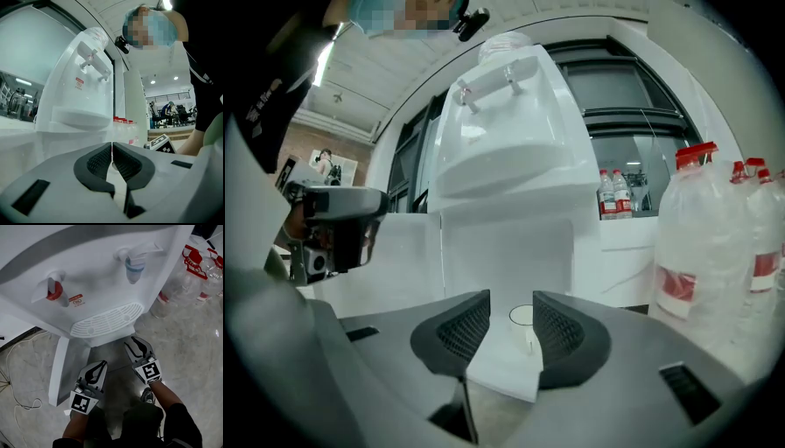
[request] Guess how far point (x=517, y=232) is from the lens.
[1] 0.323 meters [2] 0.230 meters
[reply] 2
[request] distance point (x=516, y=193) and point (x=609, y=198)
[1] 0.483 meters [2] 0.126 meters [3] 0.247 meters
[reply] 1
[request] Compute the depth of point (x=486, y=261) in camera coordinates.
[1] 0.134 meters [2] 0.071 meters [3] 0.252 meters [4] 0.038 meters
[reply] 3
